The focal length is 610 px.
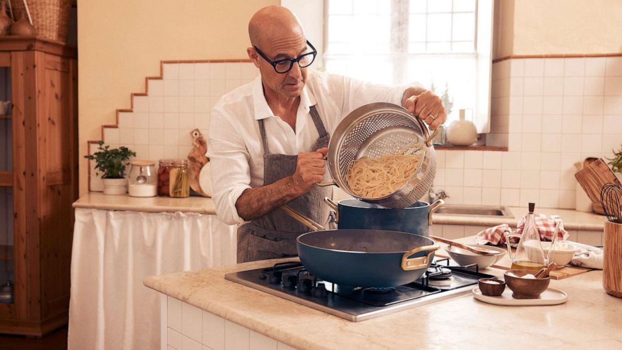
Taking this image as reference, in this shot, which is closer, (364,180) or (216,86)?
(364,180)

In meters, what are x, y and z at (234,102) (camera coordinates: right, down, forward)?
(-0.27, -0.26, 2.16)

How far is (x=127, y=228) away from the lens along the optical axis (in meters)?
3.56

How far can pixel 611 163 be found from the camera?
132 inches

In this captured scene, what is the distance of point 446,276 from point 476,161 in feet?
7.43

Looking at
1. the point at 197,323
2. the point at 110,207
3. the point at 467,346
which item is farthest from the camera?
the point at 110,207

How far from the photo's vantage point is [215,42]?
4.12 metres

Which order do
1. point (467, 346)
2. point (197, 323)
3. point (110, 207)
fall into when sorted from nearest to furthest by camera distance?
point (467, 346), point (197, 323), point (110, 207)

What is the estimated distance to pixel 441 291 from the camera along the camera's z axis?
1520mm

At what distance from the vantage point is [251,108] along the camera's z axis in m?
2.16

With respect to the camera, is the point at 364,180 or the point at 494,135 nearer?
the point at 364,180

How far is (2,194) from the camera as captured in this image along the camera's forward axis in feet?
13.0

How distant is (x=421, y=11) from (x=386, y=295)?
2.99m

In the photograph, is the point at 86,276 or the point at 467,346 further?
the point at 86,276

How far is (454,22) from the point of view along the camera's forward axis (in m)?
4.03

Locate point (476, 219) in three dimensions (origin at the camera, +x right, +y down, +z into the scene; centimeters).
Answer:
(88, 23, 322)

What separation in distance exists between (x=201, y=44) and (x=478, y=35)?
1.85 meters

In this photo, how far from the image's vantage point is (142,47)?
13.7ft

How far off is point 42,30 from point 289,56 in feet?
8.85

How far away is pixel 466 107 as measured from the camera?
402cm

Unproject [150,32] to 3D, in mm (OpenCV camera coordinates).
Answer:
(-1103, -974, 4168)

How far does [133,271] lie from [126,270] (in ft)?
0.14

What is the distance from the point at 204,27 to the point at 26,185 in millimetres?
1548
